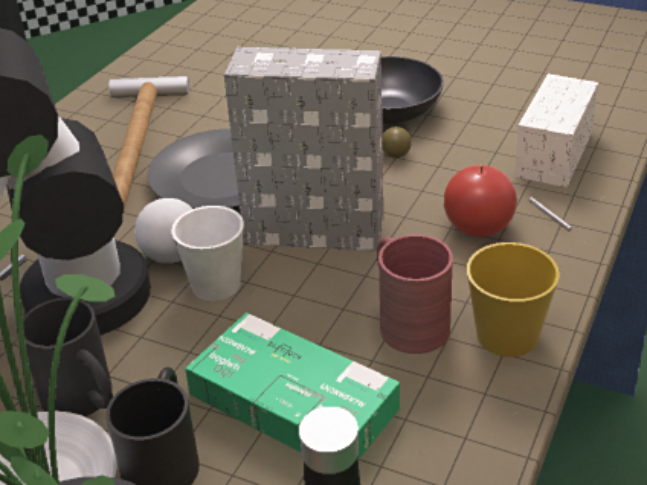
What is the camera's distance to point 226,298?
105.7 centimetres

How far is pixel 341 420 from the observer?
0.52 meters

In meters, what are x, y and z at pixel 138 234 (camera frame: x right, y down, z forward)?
(-0.201, -0.010, 1.075)

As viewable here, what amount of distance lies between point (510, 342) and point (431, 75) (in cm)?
52.5

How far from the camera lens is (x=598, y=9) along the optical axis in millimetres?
1579

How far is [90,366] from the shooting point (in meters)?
0.88

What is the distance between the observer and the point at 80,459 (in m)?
0.89

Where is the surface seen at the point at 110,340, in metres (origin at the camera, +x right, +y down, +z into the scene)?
(-0.216, 0.099, 1.015)

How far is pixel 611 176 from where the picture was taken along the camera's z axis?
1.20 metres

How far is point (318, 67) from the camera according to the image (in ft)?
3.26

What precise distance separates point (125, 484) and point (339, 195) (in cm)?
44.6

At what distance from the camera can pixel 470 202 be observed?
3.511 feet

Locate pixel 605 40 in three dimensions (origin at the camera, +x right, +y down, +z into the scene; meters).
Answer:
(0.439, -0.315, 1.492)

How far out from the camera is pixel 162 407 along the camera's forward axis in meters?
0.88
